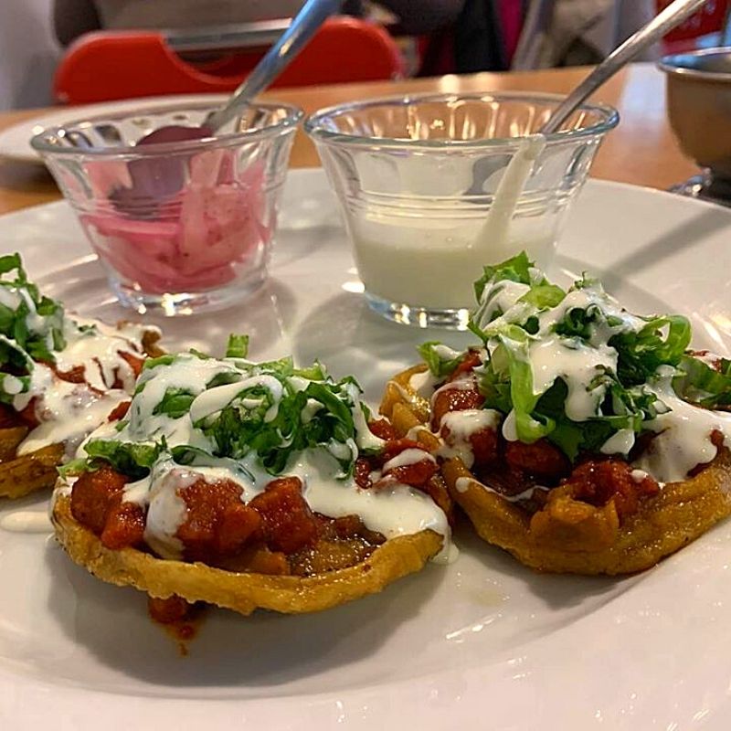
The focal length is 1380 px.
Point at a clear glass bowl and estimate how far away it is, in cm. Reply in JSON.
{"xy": [450, 192], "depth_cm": 37.9}
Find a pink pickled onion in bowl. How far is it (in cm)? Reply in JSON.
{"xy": [188, 230], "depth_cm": 39.8}
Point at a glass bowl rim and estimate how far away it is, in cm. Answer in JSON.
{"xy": [457, 143], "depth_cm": 36.6}
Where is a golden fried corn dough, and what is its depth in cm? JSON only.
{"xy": [241, 584], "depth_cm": 27.4}
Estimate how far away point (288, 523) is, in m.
0.281
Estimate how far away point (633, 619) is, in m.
0.274
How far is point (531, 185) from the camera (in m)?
0.378
